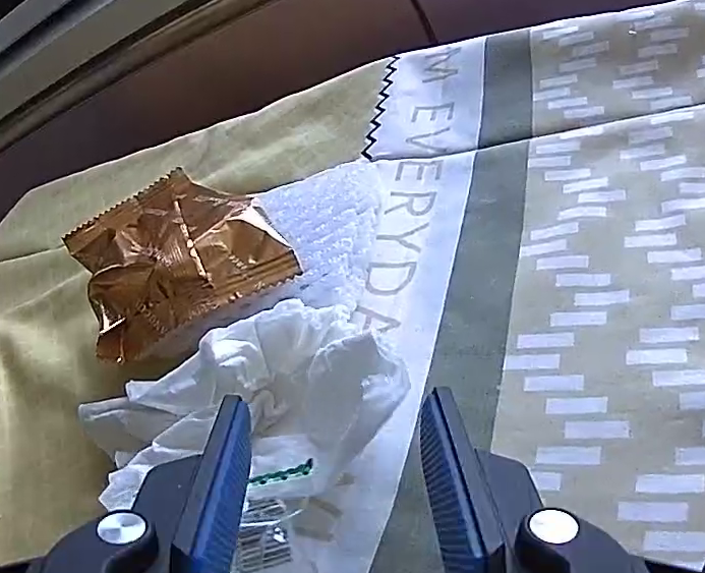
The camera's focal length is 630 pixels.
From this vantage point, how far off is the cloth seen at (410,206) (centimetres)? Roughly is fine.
23 cm

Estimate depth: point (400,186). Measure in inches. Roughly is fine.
10 in

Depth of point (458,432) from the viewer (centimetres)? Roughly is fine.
10 cm

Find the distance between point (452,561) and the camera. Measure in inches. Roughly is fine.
3 in

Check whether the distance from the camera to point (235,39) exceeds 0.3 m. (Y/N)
Y

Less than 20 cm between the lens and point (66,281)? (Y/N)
N

